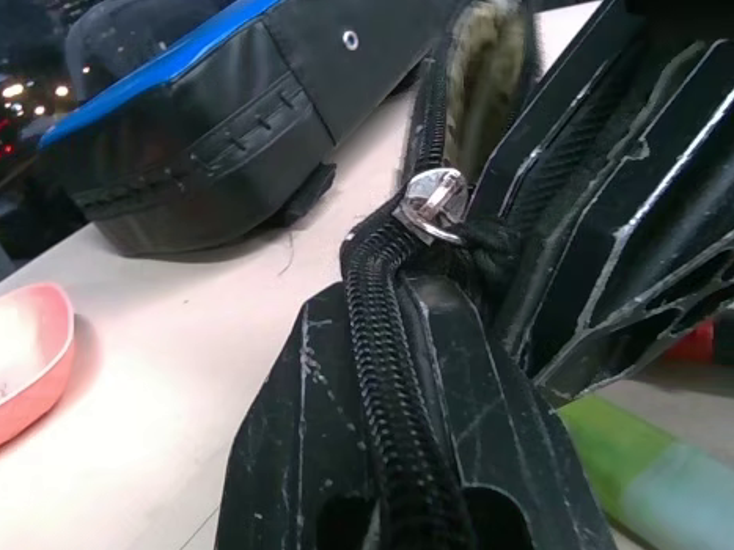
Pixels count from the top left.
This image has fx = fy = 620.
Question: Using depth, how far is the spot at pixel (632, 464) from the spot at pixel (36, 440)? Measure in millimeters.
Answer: Around 269 millimeters, point to point.

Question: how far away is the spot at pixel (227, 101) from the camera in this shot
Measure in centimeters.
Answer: The camera is 34.7 centimeters from the spot at pixel (227, 101).

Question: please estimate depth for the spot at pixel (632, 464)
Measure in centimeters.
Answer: It's 16.2 centimeters away.

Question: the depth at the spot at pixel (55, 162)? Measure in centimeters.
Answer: Roughly 41.3 centimeters.

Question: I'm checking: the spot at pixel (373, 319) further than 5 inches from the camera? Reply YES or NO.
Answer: NO

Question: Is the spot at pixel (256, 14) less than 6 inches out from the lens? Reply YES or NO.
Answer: NO

